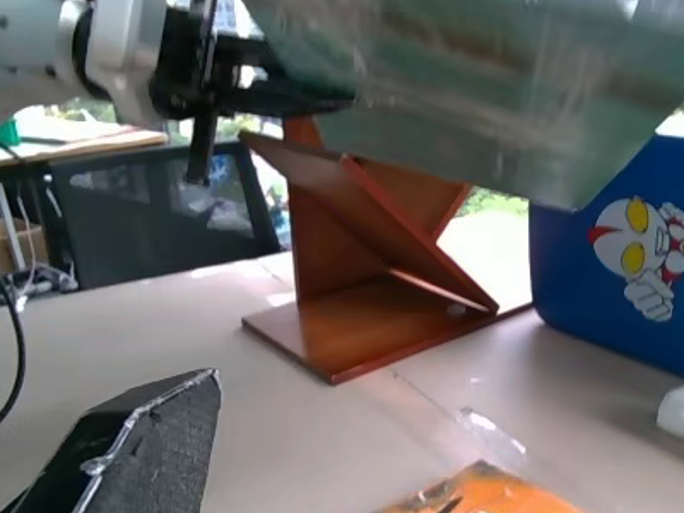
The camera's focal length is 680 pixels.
Query: Based on this photo, what's the distance between the point at (454,192) and the point at (325,358), in cm? Digits only.
Result: 17.1
Query: Straight-line distance, the point at (187,389) to the point at (435,512), in cm? Digits only.
Result: 27.7
Query: is the point at (98,503) nearer to camera compared to the point at (134,36)
Reply YES or NO.
Result: YES.
